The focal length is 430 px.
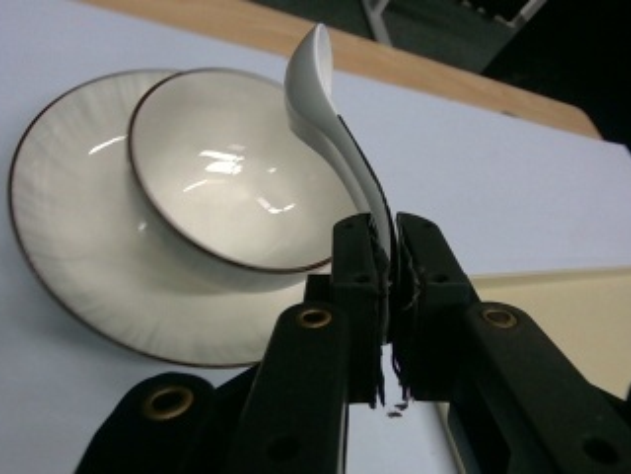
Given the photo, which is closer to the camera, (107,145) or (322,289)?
(322,289)

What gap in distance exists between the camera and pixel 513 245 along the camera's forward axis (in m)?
0.383

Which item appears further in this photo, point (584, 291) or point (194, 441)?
point (584, 291)

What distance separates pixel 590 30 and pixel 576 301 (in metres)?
1.150

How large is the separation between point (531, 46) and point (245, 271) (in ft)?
4.980

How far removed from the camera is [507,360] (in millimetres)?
60

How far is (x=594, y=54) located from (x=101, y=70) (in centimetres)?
132.0

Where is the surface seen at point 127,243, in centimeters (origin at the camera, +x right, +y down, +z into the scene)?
(-9.6, 0.4, 22.4)

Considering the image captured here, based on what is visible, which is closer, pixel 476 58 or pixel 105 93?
pixel 105 93

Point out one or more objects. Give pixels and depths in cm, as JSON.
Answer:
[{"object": "white ceramic soup spoon", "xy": [336, 129], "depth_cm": 11.2}, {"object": "bowl", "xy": [223, 182], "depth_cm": 24.4}]

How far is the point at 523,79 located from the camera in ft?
4.452

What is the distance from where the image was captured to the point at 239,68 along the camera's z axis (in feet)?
1.102

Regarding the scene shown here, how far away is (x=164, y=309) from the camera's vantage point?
7.99 inches

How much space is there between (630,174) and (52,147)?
0.713m

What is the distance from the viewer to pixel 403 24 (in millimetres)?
1819

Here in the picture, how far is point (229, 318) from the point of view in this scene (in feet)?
0.721

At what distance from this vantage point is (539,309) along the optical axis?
350 mm

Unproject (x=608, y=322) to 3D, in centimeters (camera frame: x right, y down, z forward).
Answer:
(27.7, 8.1, 38.6)
